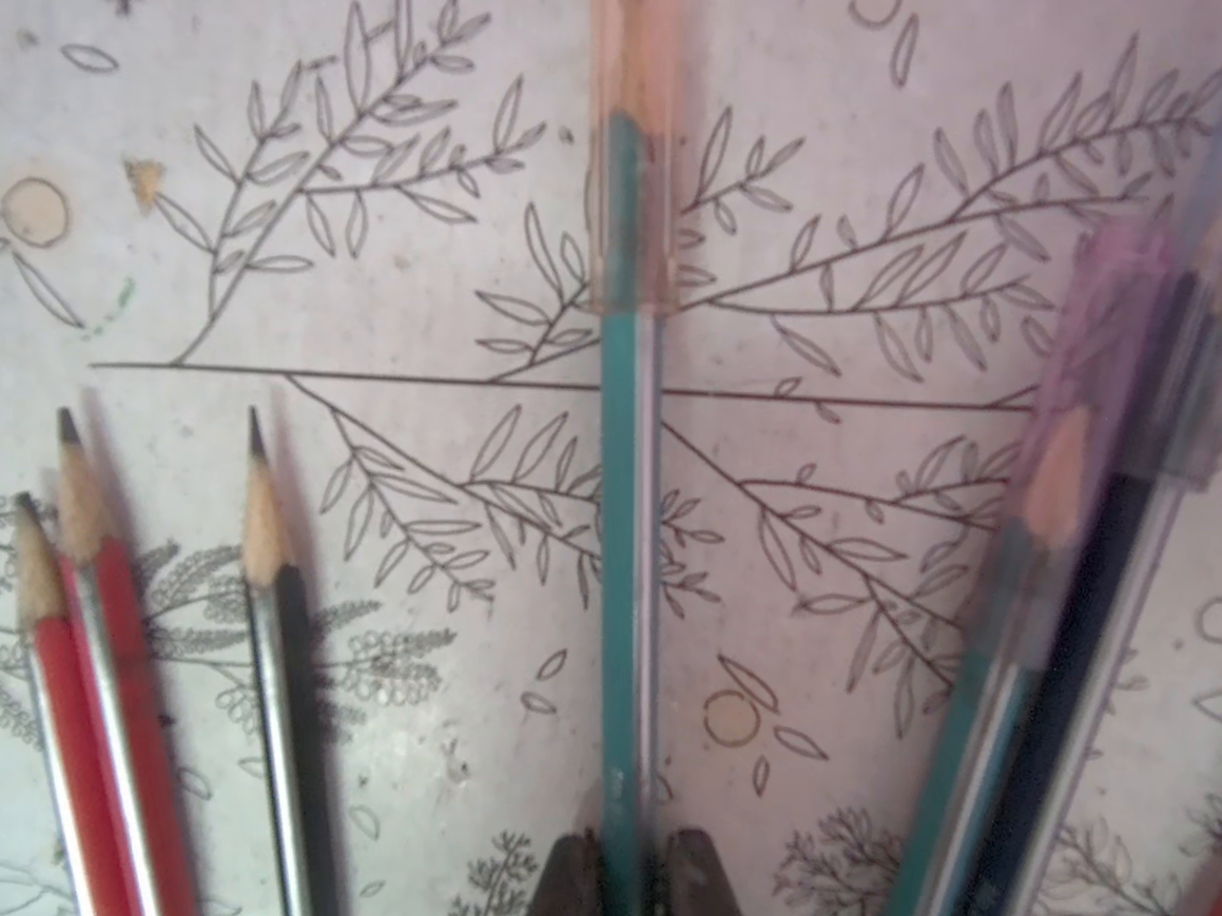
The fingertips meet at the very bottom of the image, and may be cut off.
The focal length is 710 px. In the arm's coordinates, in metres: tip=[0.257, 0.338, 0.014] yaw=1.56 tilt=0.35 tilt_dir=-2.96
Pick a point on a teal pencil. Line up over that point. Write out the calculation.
Teal pencil: pixel (626, 518)
Where the gripper would land: (630, 886)
Error right in the image ≈ -0.002 m
Error up in the image ≈ 0.047 m
Image right, in the arm's axes = (cos(yaw), sin(yaw)) = (cos(1.56), sin(1.56)) = (0.011, 1.000)
Image up, in the arm's axes = (-sin(yaw), cos(yaw)) = (-1.000, 0.011)
Move = error right × image right + error up × image up = -0.002 × (0.011, 1.000) + 0.047 × (-1.000, 0.011) = (-0.047, -0.001) m
Target = tip + move = (0.257, 0.338) + (-0.047, -0.001) = (0.210, 0.337) m
Length of the move = √((-0.047)² + (-0.001)²) = 0.047 m
Lined up before moving (within 0.02 m)? 0.047 ≥ 0.02, so no
